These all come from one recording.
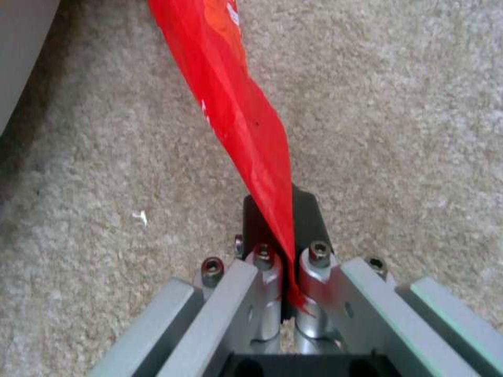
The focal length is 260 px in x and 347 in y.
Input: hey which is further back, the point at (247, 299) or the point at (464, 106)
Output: the point at (464, 106)
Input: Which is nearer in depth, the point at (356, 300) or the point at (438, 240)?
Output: the point at (356, 300)
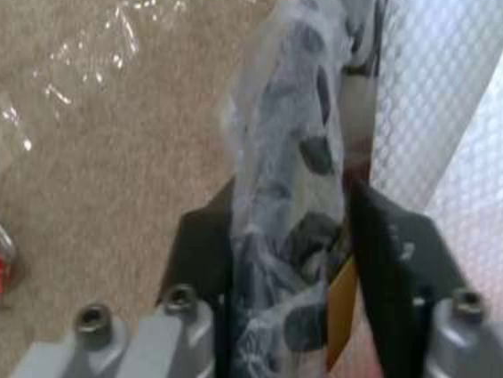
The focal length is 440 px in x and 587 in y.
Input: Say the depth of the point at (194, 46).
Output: 40.7 cm
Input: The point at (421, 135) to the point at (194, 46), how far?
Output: 30.9 cm
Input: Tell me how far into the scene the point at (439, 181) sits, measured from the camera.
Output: 13.3 cm
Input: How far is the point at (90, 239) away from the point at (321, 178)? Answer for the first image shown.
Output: 12.2 cm
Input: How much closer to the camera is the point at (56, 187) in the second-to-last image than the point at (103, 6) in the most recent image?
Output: 25.8 cm
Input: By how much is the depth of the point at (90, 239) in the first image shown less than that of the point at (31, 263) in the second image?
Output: 19.7 cm
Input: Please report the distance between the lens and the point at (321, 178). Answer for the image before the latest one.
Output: 13.5 cm
